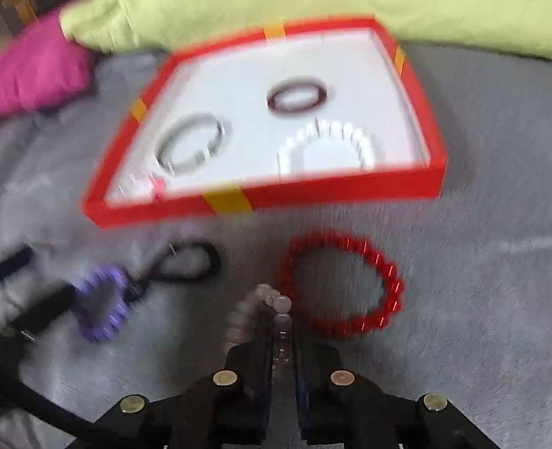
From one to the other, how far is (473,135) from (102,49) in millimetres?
567

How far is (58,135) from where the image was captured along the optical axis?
41.8 cm

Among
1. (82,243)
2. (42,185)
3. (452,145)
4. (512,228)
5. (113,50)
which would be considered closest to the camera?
(512,228)

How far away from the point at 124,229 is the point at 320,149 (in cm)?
16.2

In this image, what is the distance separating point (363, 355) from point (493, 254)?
9.2cm

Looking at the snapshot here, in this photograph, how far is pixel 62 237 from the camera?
23.7cm

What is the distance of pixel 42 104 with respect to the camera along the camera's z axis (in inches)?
17.19

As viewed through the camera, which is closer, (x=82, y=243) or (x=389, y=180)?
(x=389, y=180)

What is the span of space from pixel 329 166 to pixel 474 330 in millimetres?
132

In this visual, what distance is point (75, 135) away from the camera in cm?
37.8

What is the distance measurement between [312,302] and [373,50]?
27.8cm

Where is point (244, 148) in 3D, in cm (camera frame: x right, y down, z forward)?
(-2.5, -5.9, 22.6)

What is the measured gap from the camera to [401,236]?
0.157 m

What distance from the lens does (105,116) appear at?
38.0 cm

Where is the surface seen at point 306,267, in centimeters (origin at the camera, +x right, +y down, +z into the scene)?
(1.6, 2.3, 16.0)

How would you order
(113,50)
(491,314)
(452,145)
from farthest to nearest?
(113,50), (452,145), (491,314)

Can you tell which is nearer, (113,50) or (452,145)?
(452,145)

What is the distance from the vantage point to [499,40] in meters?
0.243

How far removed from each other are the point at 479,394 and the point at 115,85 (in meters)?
0.643

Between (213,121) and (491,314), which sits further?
(213,121)

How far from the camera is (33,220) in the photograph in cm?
27.6

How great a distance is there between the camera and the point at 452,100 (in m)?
0.214

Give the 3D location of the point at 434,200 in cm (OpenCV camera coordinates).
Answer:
(9.6, -1.6, 16.4)
